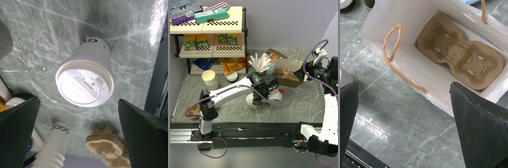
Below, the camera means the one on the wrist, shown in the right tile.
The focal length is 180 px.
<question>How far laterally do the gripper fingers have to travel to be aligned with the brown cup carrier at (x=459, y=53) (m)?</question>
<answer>right by 0.125</answer>
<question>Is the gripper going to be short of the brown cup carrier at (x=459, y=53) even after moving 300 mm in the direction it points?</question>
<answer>No</answer>
